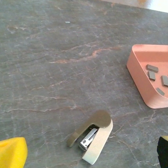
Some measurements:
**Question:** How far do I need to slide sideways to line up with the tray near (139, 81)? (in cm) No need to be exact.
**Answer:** right: 9

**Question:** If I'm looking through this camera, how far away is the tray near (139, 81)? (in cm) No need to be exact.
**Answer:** 28

